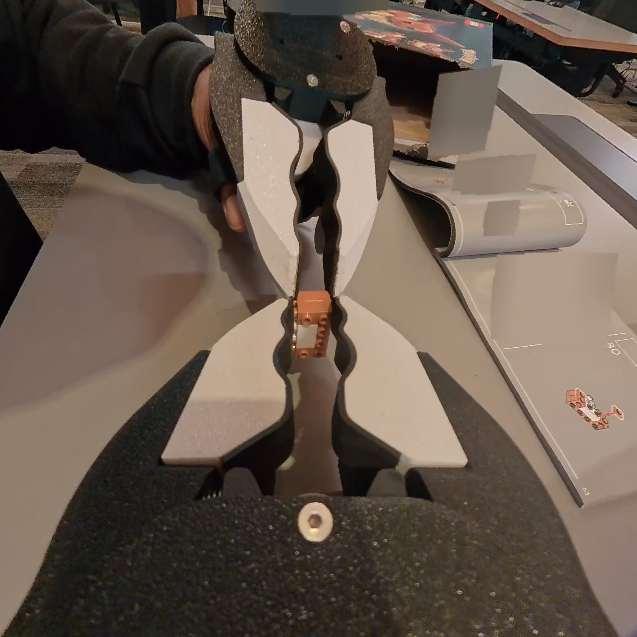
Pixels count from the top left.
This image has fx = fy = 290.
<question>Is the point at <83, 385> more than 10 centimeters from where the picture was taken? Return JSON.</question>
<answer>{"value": true}</answer>
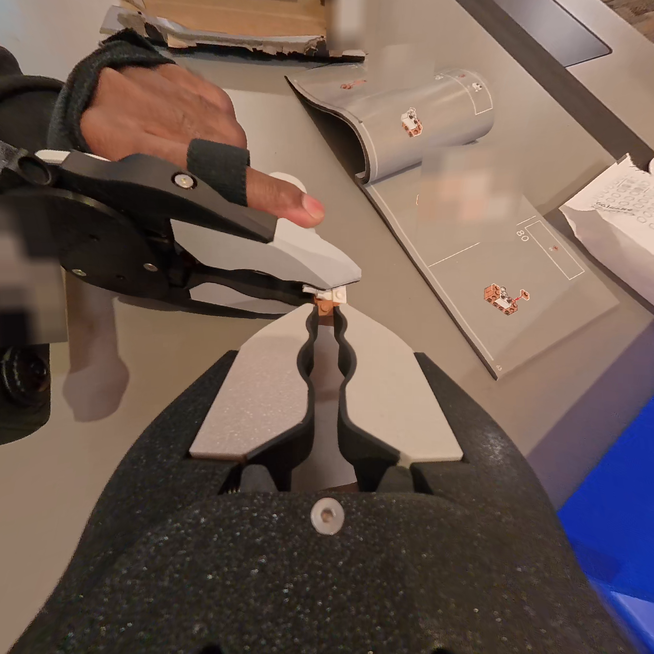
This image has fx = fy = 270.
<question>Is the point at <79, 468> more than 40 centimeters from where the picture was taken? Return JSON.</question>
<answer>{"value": false}</answer>
